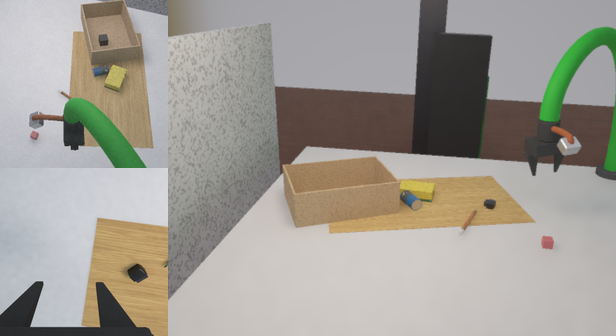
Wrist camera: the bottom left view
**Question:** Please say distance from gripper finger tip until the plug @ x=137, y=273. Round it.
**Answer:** approx 0.15 m

